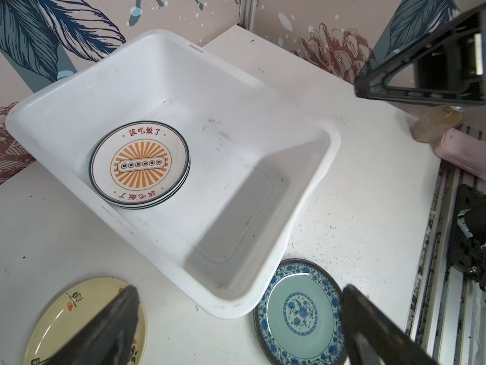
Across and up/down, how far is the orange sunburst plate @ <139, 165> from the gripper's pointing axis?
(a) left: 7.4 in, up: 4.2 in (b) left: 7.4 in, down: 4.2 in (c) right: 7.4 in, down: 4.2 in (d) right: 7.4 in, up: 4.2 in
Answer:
(b) left: 7.4 in, down: 4.2 in
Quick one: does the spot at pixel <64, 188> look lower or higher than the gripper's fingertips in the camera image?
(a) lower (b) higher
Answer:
(b) higher
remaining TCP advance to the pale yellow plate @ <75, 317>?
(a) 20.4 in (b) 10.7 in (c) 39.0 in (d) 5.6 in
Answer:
(d) 5.6 in
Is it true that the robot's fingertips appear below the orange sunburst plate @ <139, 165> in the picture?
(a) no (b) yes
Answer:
(b) yes
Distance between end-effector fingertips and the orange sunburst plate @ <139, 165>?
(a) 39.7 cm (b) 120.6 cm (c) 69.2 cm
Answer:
(a) 39.7 cm
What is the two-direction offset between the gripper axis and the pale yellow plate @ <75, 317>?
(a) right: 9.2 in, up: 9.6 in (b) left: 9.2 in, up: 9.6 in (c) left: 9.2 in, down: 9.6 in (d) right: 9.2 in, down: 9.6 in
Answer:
(c) left: 9.2 in, down: 9.6 in
